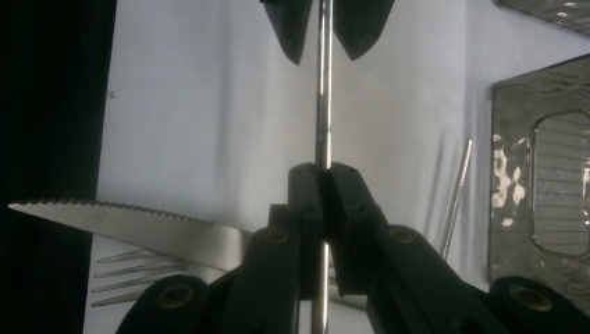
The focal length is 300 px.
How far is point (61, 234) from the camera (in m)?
0.129
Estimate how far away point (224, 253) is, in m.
0.137
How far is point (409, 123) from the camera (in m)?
0.197
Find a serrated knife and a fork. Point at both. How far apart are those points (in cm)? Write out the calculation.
Serrated knife: pixel (125, 220), depth ≈ 12.1 cm
Fork: pixel (134, 284), depth ≈ 13.8 cm
Offset across the image ≈ 3.3 cm
Depth offset = 13.8 − 12.1 = 1.7 cm
Distance = √(offset across the image² + depth offset²) = √(3.3² + 1.7²) = 3.7 cm
